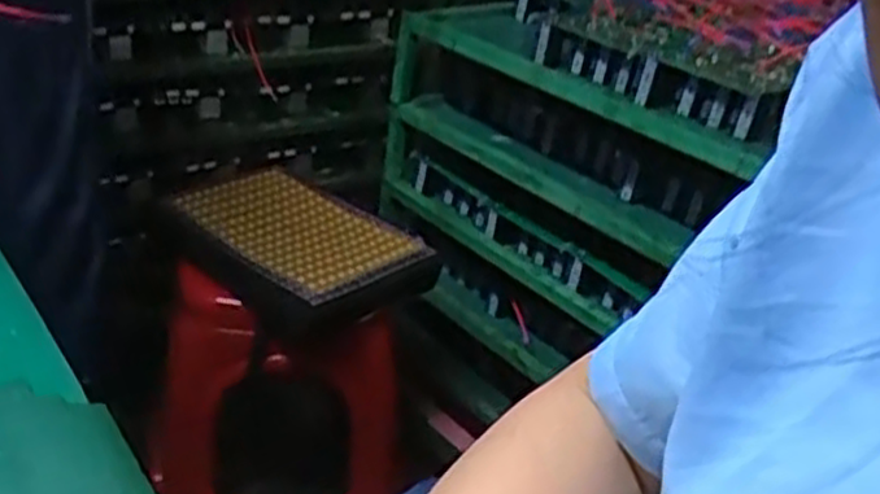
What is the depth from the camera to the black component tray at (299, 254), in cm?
118.3
